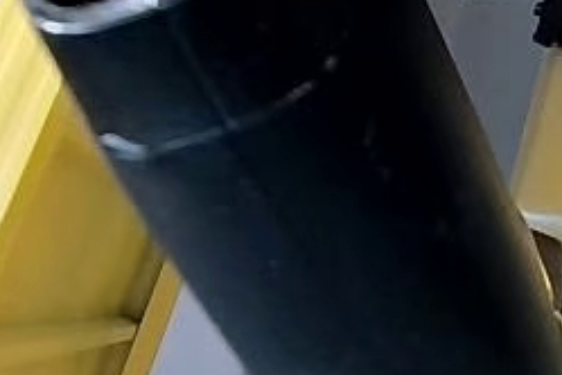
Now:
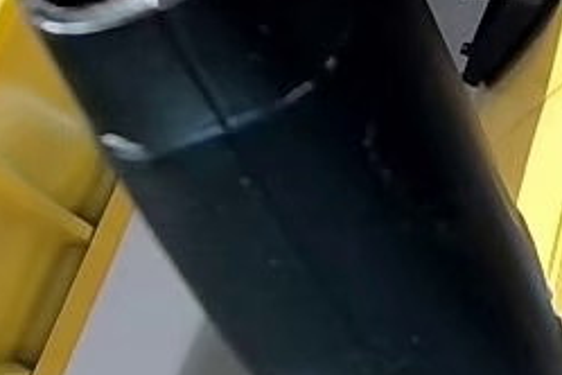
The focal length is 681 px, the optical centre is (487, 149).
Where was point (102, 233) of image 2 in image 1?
hidden
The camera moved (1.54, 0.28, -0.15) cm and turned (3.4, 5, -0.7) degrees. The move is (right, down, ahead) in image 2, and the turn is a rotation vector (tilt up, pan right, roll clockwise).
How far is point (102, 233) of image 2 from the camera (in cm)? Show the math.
In image 1: hidden, so can't triangulate
Depth by eye ≈ 66.4 cm
